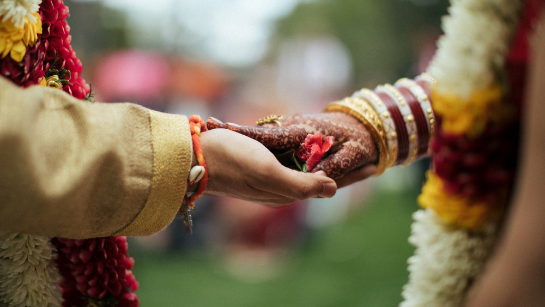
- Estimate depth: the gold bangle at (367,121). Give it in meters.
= 0.566
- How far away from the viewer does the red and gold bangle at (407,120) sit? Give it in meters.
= 0.573
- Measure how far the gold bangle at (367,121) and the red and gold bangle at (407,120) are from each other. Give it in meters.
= 0.036
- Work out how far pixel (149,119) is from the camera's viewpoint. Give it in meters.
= 0.467
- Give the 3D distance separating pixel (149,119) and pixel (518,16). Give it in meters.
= 0.253
